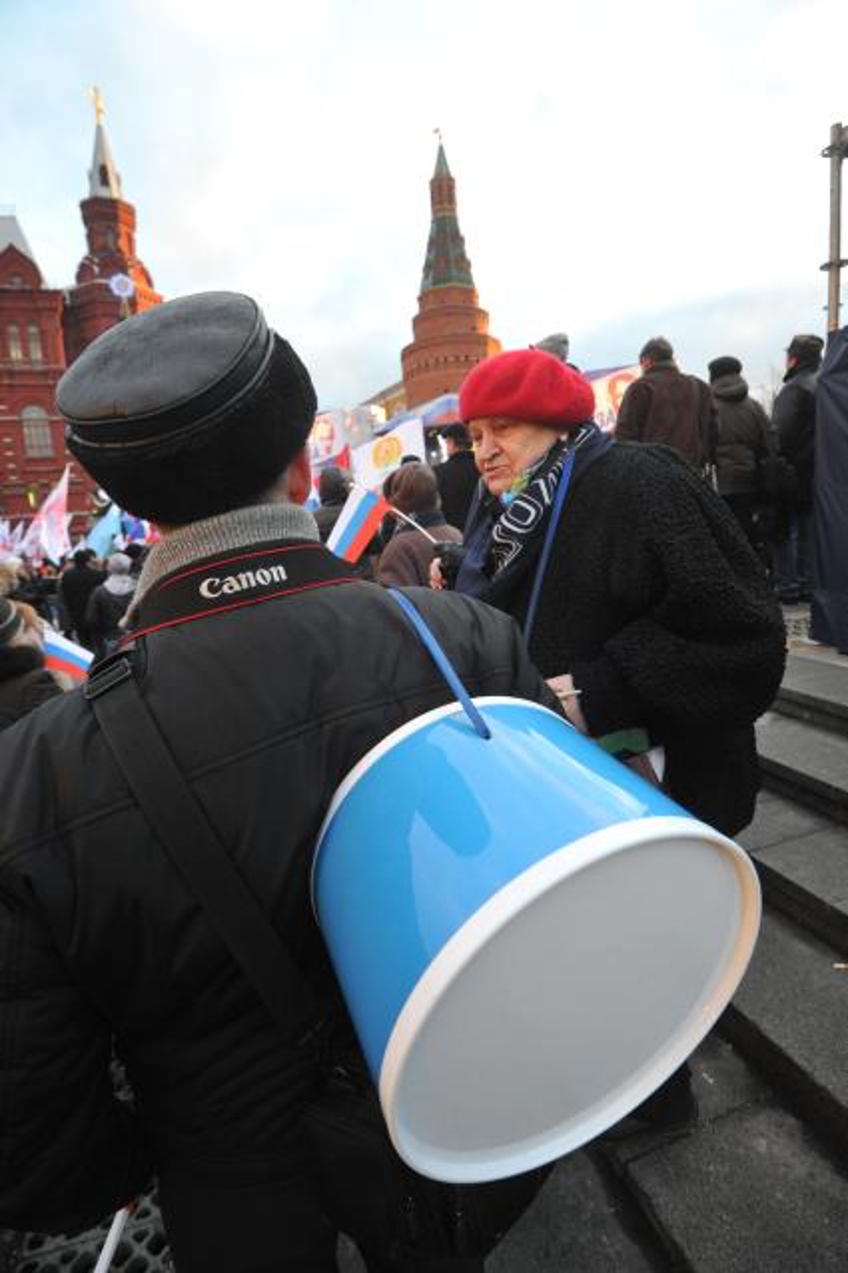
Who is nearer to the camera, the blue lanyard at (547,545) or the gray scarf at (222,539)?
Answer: The gray scarf
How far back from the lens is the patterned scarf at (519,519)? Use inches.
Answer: 64 in
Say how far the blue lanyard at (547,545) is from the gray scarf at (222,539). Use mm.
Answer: 780 mm
